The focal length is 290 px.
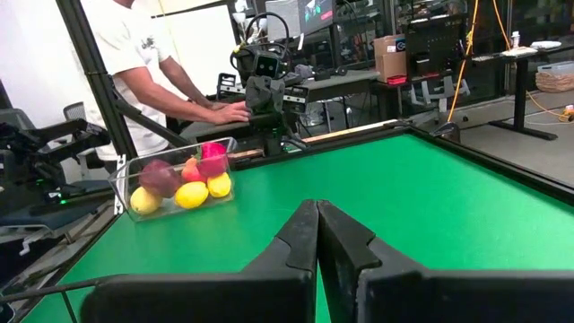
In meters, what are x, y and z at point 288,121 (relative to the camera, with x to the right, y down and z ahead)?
(-0.009, -0.114, 0.805)

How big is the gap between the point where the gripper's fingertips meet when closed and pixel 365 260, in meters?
0.047

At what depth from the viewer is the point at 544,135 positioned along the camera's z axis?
2.643 meters

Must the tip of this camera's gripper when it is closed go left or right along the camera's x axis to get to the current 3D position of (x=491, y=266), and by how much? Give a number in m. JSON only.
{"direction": "right", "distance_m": 0.205}

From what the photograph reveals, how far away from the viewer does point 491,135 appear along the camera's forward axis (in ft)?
9.650

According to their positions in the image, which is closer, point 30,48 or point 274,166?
point 274,166

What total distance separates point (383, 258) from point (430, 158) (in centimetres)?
61.5

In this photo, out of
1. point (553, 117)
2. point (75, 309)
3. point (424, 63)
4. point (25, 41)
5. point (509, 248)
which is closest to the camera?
point (509, 248)

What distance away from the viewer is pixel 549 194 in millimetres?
407

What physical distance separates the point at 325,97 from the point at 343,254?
3.529 feet

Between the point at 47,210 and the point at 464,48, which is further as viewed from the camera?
the point at 464,48

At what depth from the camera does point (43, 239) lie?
6.470 feet

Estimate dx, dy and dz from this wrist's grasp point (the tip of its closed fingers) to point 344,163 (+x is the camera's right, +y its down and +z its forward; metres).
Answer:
(0.112, -0.016, 0.564)

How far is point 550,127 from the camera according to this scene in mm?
2777

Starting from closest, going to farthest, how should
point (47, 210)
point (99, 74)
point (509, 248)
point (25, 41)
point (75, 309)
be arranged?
point (509, 248) → point (75, 309) → point (99, 74) → point (47, 210) → point (25, 41)

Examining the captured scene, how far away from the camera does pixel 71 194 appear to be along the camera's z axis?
79.1 centimetres

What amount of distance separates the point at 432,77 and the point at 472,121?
4.504 ft

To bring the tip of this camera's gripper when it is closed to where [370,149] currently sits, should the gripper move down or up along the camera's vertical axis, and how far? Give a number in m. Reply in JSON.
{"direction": "up", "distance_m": 0.052}

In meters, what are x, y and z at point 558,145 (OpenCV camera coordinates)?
(2.246, -0.142, 2.428)

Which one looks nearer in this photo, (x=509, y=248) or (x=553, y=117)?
(x=509, y=248)

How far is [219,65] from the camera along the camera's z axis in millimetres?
3180

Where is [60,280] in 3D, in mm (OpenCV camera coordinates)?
(-357, 181, 444)

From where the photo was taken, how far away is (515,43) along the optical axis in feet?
8.842

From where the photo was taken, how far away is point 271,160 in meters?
0.778

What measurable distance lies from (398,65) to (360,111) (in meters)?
0.675

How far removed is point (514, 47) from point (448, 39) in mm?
911

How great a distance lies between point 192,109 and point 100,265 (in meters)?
0.600
